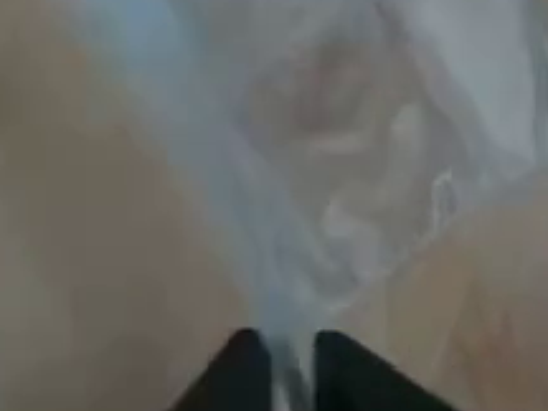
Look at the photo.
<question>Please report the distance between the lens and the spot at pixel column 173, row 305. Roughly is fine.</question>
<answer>10 cm</answer>
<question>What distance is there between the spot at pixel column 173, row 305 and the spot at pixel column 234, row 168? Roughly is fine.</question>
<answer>2 cm</answer>
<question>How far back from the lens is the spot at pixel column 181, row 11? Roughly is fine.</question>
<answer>11 cm</answer>
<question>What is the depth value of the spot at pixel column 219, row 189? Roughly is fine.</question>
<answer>11 cm</answer>
